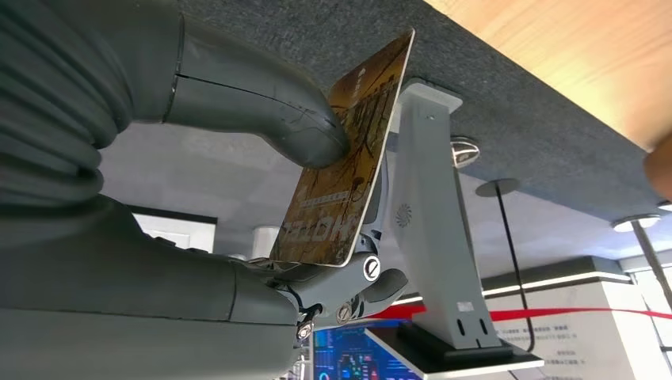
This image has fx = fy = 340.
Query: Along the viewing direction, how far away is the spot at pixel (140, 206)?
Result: 2.41 meters
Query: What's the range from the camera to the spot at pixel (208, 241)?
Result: 2.70 meters
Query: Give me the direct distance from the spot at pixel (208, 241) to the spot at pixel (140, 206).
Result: 0.56 meters
